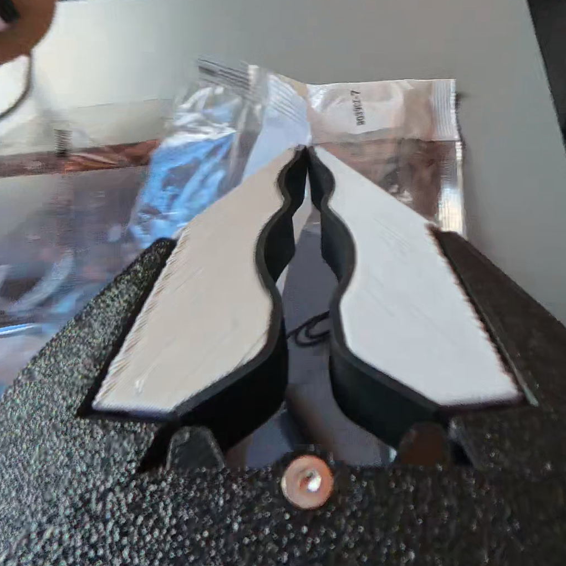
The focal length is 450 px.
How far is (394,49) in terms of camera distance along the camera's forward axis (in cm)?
29.2

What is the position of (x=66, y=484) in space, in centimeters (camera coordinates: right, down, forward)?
(-2.6, 2.3, 6.3)

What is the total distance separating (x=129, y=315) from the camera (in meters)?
0.082

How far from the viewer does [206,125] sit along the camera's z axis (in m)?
0.197

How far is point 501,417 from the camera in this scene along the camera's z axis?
6.6 cm

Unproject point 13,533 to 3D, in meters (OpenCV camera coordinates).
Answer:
(-0.030, 0.027, 0.059)

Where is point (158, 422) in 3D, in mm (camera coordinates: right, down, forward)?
(-17, 18, 68)

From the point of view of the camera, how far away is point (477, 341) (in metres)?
0.075

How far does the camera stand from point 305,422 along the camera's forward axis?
0.254 metres

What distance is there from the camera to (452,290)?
0.083m

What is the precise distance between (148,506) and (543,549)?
0.139ft

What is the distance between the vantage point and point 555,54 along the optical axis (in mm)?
933

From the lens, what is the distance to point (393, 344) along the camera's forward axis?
0.245 feet
